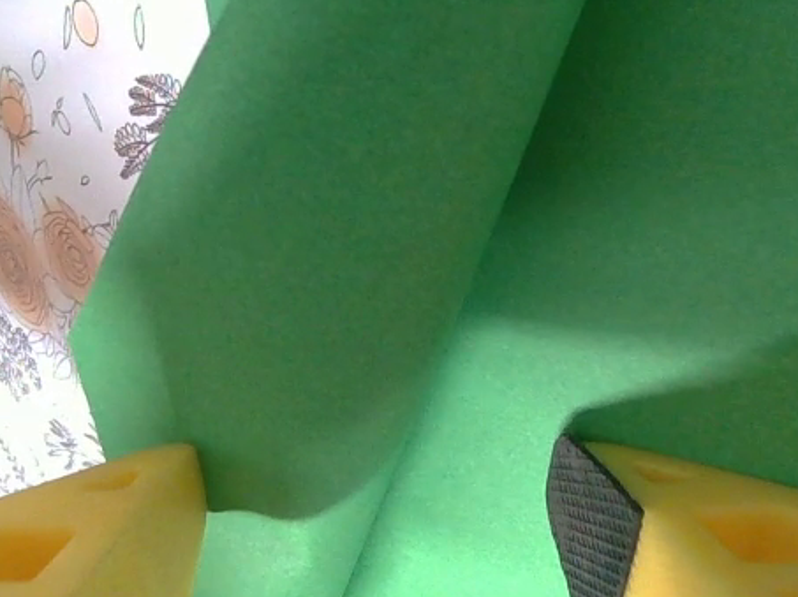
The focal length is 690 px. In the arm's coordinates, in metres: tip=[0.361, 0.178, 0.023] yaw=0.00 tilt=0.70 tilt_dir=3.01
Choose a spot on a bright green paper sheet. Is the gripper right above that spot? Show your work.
Bright green paper sheet: pixel (712, 256)
Going straight down, the gripper lands at: (390, 472)
Gap right in the picture ≈ 0.032 m
Gap up in the picture ≈ 0.036 m
Picture right, in the arm's axes = (cos(yaw), sin(yaw)) = (cos(0.00), sin(0.00)) = (1.000, 0.000)
Picture up, in the arm's axes = (-sin(yaw), cos(yaw)) = (0.000, 1.000)
Move = gap right * picture right + gap up * picture up = 0.032 * (1.000, 0.000) + 0.036 * (0.000, 1.000) = (0.032, 0.036) m
Target = tip + move = (0.361, 0.178) + (0.032, 0.036) = (0.393, 0.214) m
Length of the move = sqrt(0.032^2 + 0.036^2) = 0.048 m
Lined up (within 0.02 m)? 0.048 >= 0.02, so no
